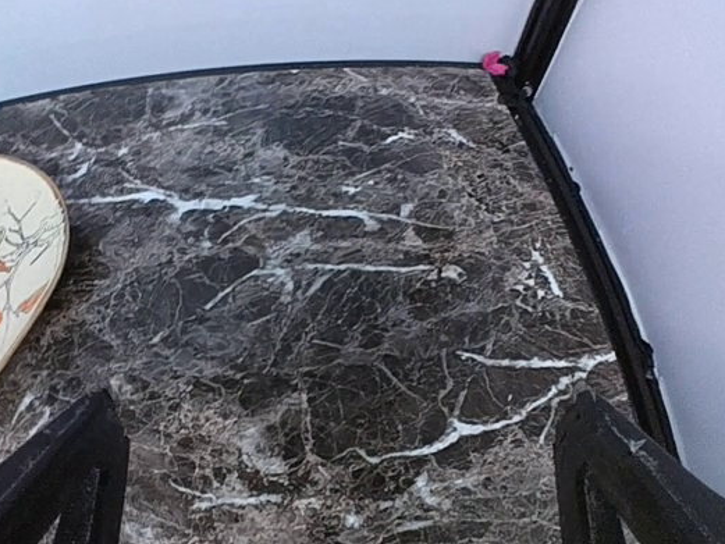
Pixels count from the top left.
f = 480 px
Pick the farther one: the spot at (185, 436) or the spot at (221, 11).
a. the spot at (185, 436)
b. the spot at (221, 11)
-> b.
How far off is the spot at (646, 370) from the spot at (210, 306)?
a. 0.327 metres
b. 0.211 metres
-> a.
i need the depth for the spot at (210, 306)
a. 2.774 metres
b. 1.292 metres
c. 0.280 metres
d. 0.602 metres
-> c.
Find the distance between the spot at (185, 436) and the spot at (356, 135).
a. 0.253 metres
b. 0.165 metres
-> a.
